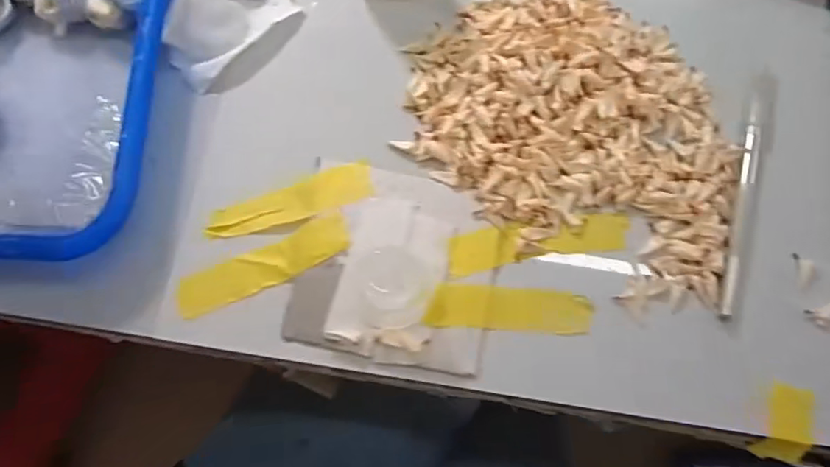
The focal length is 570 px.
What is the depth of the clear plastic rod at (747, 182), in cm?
28.9
